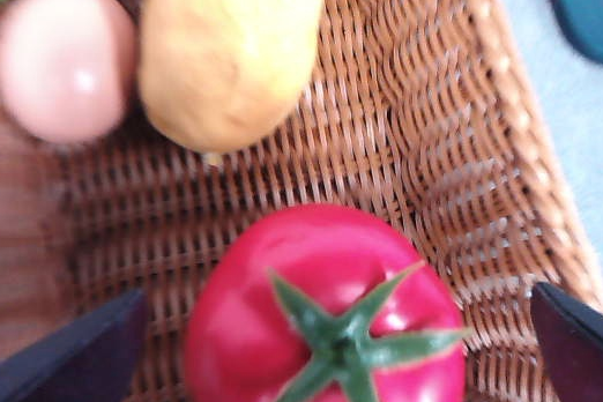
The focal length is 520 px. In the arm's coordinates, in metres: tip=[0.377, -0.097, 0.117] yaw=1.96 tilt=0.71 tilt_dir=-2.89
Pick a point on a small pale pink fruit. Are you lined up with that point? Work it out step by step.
Small pale pink fruit: pixel (66, 58)
Going straight down, the gripper lands at: (342, 302)
Gap right in the image ≈ -0.086 m
Gap up in the image ≈ 0.080 m
Image right, in the arm's axes = (cos(yaw), sin(yaw)) = (cos(1.96), sin(1.96)) = (-0.379, 0.925)
Image up, in the arm's axes = (-sin(yaw), cos(yaw)) = (-0.925, -0.379)
Move = gap right * image right + gap up * image up = -0.086 * (-0.379, 0.925) + 0.080 * (-0.925, -0.379) = (-0.041, -0.110) m
Goal = tip + move = (0.377, -0.097) + (-0.041, -0.110) = (0.336, -0.207) m
Distance to move = sqrt((-0.041)^2 + (-0.110)^2) = 0.117 m
Lined up (within 0.02 m)? 0.117 >= 0.02, so no
